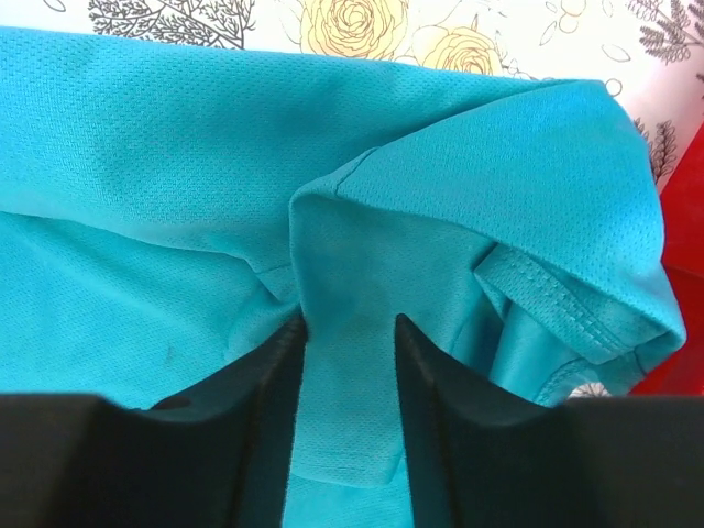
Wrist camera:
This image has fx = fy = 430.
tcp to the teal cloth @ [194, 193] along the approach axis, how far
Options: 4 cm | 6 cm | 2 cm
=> 2 cm
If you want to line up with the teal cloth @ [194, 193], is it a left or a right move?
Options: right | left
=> left
